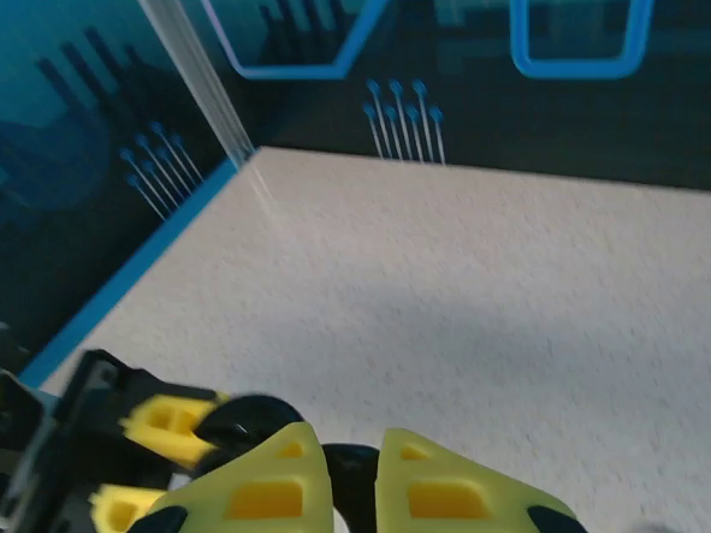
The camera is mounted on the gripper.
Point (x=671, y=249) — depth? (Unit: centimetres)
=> 51.8 cm.
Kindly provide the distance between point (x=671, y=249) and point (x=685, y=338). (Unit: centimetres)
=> 11.6 cm.
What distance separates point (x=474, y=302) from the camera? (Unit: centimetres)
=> 54.3 cm.
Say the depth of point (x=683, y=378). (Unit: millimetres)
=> 424 mm.
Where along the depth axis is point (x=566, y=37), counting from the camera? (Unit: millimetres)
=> 514 mm.
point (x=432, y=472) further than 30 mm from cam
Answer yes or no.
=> Yes.
